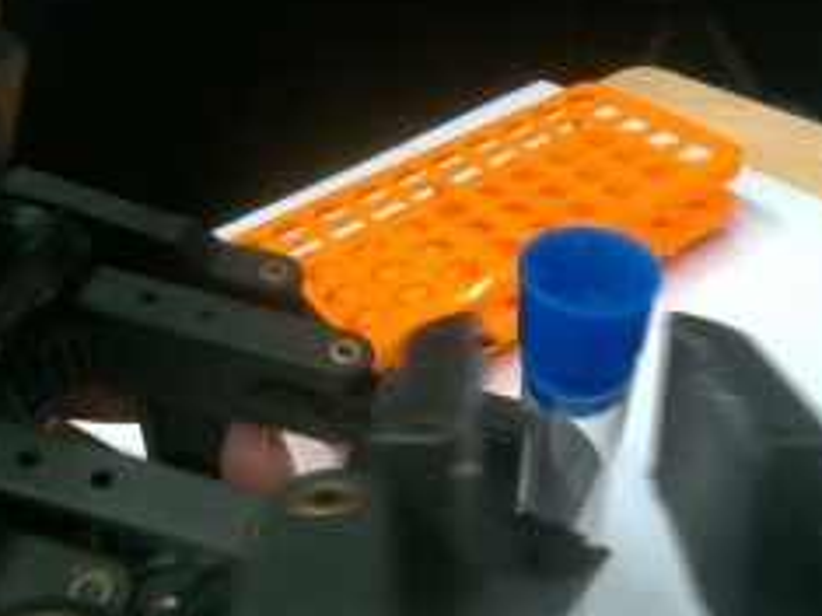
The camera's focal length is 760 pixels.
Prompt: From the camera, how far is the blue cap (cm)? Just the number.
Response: 6.9

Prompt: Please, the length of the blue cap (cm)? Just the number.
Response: 1.7

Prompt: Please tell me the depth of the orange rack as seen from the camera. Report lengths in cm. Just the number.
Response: 34.5

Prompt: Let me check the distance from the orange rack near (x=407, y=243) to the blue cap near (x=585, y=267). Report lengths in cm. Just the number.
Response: 28.2

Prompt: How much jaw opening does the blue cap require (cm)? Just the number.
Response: 1.1

